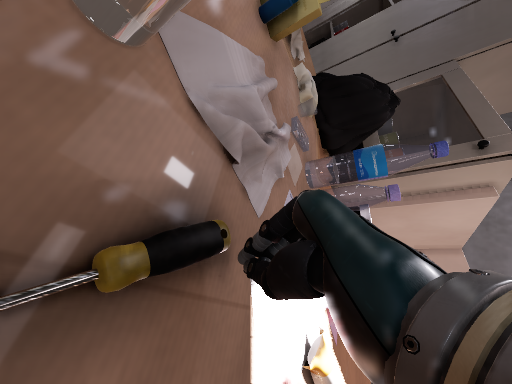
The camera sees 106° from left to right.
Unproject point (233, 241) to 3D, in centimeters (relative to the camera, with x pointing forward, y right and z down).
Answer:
(23.8, -2.8, 6.1)

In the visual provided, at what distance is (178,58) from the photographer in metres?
0.205

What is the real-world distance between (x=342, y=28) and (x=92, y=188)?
2511 millimetres

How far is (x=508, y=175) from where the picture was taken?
0.707 metres

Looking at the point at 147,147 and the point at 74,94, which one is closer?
the point at 74,94

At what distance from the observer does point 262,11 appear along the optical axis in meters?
0.435

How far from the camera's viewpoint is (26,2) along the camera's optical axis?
0.112 meters

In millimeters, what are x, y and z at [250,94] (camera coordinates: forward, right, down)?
(284, -8, -143)

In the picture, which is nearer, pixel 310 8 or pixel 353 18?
pixel 310 8

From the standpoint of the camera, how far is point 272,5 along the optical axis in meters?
0.424

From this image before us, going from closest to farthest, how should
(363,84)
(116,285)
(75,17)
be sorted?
1. (116,285)
2. (75,17)
3. (363,84)

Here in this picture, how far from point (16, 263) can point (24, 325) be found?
0.099 ft

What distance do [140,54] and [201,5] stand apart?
0.158 meters

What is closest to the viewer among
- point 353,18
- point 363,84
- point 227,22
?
point 227,22

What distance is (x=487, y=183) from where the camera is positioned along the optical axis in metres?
0.756

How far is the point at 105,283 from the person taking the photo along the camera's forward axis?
0.107 metres

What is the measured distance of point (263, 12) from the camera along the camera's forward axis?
0.436m

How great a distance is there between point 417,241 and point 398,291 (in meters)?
1.464

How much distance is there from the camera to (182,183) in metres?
0.186

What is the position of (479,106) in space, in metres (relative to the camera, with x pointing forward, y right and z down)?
(0.772, 0.893, -0.342)

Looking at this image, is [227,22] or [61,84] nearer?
[61,84]

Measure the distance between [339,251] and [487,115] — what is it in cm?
112.3

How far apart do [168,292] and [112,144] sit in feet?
0.400
